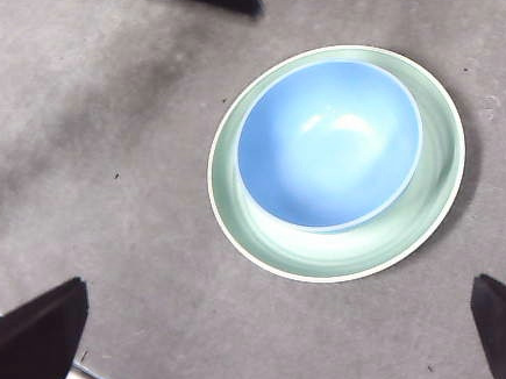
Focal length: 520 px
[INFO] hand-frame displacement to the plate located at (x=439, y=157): Right 121 mm / down 65 mm / forward 268 mm.
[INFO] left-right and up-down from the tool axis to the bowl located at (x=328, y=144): Right 41 mm / down 67 mm.
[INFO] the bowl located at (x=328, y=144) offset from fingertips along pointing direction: 306 mm.
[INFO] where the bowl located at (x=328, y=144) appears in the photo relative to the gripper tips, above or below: Above.
